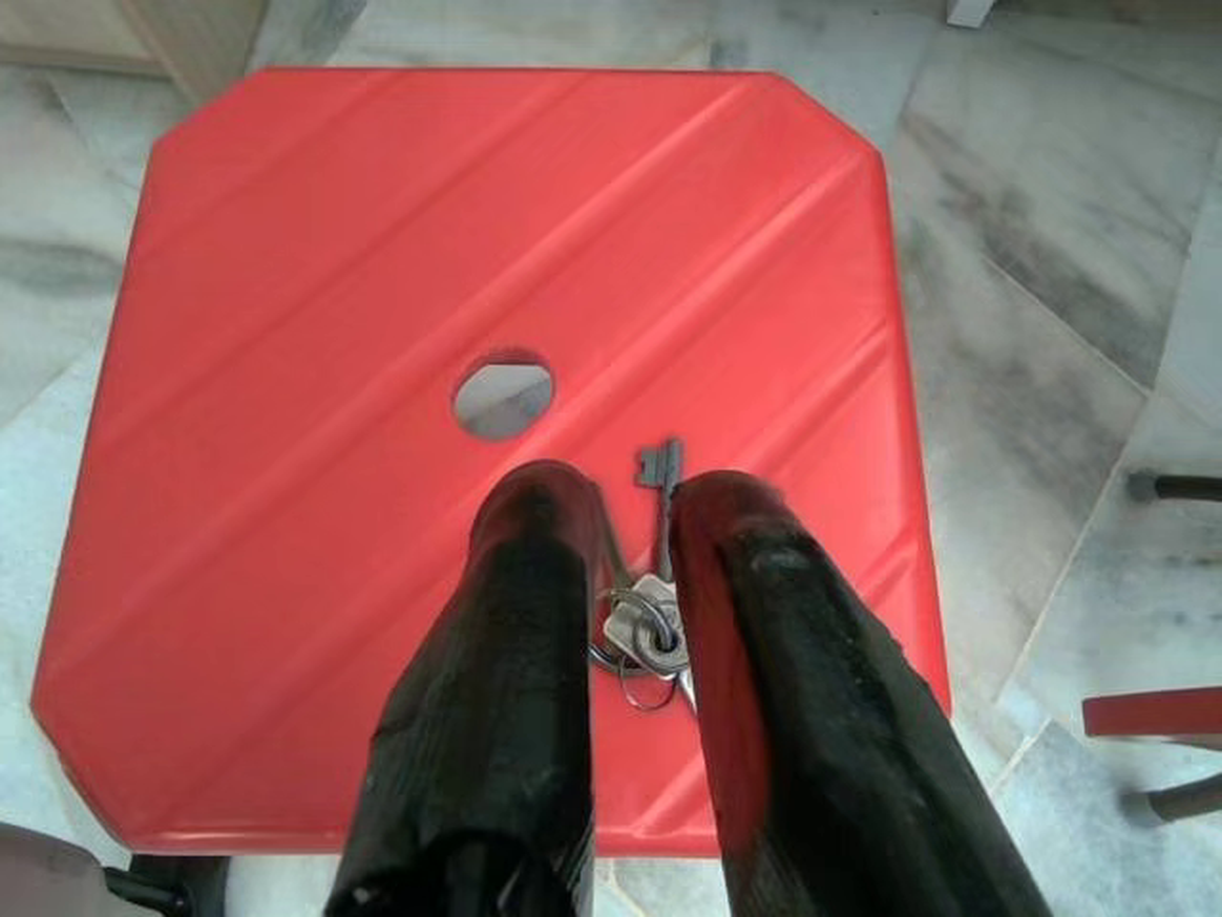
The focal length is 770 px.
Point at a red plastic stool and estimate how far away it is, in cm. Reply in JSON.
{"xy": [344, 287], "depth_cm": 25.9}
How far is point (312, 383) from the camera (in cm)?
24.8
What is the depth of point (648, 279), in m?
0.260
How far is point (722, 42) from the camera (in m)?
0.848
